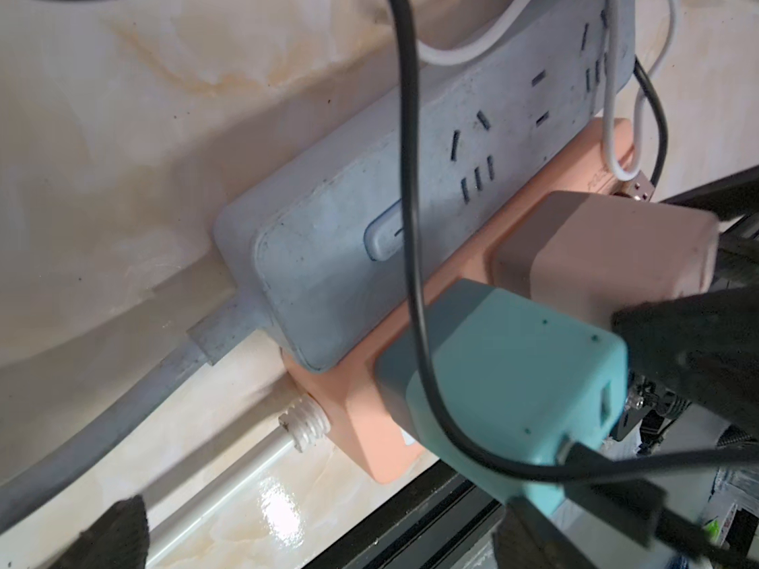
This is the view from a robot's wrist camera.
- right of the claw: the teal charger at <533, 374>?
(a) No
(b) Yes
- (b)
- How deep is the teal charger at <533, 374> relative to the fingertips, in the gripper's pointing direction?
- 17 mm
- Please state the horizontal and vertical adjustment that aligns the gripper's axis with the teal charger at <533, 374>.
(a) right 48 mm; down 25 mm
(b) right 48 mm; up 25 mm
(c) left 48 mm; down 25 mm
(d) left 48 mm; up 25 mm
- (b)
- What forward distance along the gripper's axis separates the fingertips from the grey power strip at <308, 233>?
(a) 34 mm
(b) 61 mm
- (a)
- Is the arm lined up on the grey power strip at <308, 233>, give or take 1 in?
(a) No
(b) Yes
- (a)
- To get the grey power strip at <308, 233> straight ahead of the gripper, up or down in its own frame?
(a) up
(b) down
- (a)
